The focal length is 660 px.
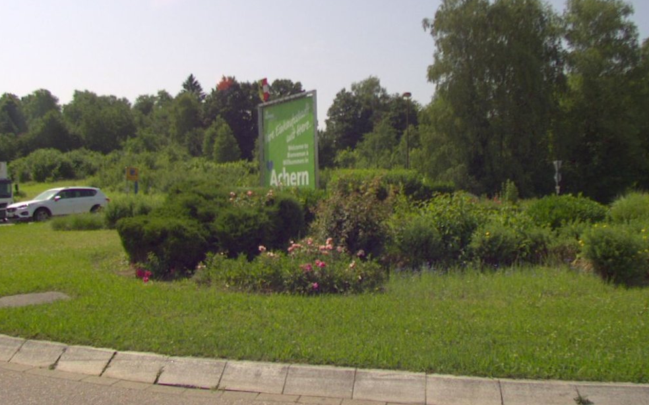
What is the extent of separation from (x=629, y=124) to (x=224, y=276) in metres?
51.4

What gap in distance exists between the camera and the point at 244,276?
816 cm

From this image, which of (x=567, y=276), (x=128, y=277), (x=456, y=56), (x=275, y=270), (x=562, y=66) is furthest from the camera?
(x=562, y=66)

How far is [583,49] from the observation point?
55301mm

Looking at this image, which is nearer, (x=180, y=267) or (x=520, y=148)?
(x=180, y=267)

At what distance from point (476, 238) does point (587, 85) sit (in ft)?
156

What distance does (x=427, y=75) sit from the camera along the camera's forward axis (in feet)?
174

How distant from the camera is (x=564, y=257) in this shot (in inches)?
415

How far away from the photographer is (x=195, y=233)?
9.18 metres

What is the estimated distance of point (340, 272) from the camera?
8.04 meters

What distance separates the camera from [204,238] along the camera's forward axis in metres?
9.45

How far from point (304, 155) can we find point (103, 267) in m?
6.84

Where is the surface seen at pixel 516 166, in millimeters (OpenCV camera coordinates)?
(14394, -2710, 51036)

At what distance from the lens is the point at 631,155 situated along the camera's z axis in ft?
183

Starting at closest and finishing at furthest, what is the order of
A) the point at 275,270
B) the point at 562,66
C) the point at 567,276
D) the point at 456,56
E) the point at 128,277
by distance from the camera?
the point at 275,270, the point at 567,276, the point at 128,277, the point at 456,56, the point at 562,66

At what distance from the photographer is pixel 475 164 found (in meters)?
52.3

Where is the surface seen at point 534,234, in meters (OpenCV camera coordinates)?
(3.09, 0.46, 10.05)

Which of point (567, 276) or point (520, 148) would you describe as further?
point (520, 148)

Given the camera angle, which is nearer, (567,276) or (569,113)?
(567,276)

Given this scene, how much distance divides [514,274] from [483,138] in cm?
4256

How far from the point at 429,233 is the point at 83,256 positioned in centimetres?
613

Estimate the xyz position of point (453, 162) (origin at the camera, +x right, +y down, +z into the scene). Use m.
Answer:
(10.03, -3.05, 52.49)

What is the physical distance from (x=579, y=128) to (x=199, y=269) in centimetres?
5055
